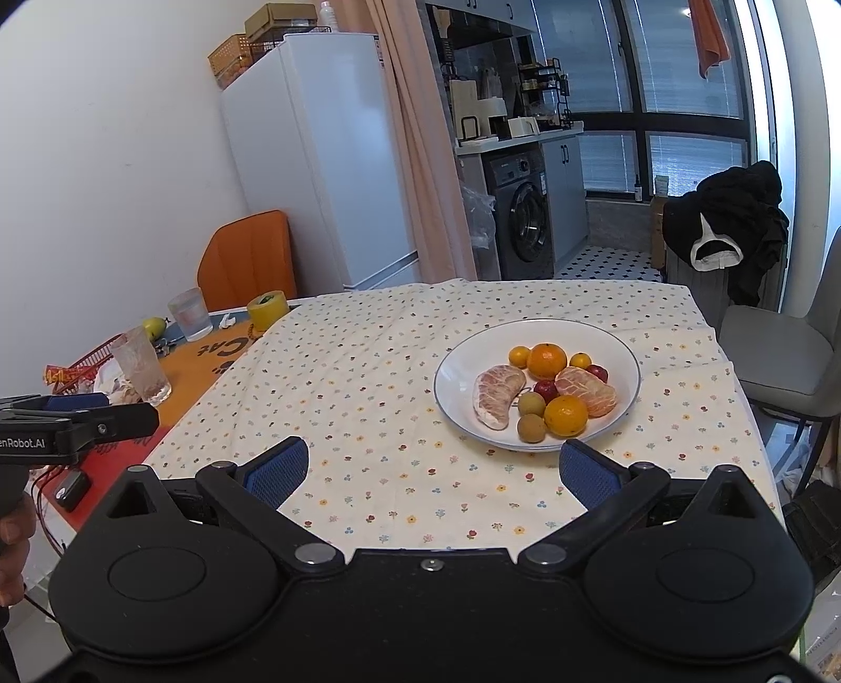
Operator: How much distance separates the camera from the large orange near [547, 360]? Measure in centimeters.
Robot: About 40 centimeters.
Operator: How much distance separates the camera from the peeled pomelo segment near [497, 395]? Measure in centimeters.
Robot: About 38 centimeters.
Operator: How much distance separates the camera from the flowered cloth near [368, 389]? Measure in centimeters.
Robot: About 47 centimeters.
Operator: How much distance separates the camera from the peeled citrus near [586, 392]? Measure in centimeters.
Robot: About 35 centimeters.
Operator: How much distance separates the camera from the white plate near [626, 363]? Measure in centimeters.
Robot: About 36 centimeters.
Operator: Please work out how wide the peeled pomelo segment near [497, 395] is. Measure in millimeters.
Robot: About 42 millimeters.
